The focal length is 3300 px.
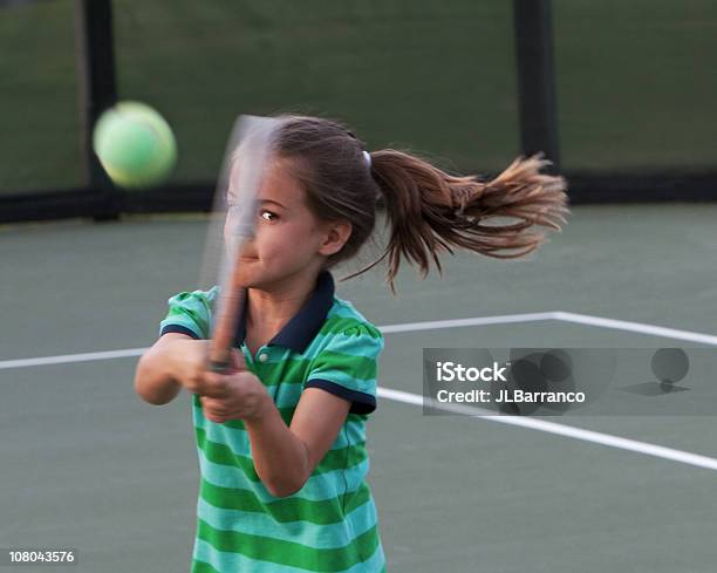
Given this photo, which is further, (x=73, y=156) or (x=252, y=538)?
(x=73, y=156)

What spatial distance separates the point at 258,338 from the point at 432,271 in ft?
35.7

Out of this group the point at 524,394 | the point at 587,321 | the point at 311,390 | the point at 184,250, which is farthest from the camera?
the point at 184,250

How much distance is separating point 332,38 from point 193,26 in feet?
2.63

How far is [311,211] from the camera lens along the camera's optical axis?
496 cm

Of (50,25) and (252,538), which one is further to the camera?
(50,25)

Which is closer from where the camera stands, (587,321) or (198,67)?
(587,321)

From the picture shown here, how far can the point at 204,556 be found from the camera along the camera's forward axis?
17.0 feet

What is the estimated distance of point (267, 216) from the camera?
4.86 meters

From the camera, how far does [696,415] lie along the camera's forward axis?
36.1 feet

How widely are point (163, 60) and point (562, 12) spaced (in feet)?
7.63

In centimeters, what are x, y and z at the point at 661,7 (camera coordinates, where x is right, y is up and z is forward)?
(172, 158, 1872)

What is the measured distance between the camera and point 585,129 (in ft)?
62.4

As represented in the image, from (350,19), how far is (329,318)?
46.0ft

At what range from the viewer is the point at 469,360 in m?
12.7

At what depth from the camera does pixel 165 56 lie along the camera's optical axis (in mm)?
19109

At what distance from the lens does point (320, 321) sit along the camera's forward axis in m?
5.06

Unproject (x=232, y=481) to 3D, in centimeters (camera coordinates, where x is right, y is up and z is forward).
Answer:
(-19, -30, 502)

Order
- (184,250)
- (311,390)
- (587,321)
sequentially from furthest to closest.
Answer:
(184,250) → (587,321) → (311,390)

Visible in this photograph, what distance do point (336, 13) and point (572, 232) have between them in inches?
87.0

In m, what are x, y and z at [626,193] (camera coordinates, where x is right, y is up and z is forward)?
(1.55, 0.54, 19.11)

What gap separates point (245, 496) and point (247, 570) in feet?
0.41

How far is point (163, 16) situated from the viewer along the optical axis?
19.1m
